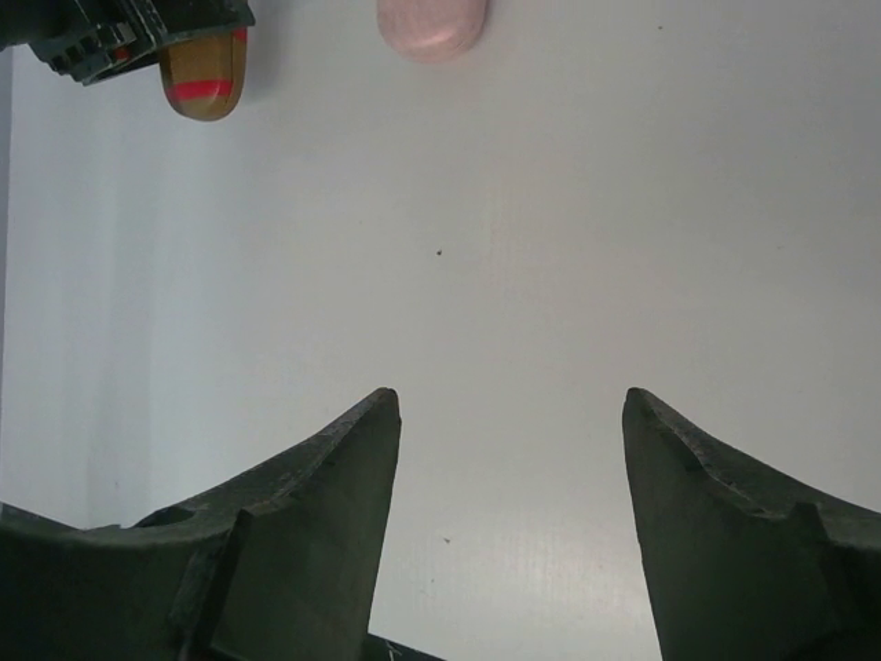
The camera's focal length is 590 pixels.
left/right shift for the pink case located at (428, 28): Left: 44 mm.
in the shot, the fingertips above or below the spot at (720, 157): Below.
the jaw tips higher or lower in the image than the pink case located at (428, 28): Lower.
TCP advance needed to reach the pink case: 243 mm.
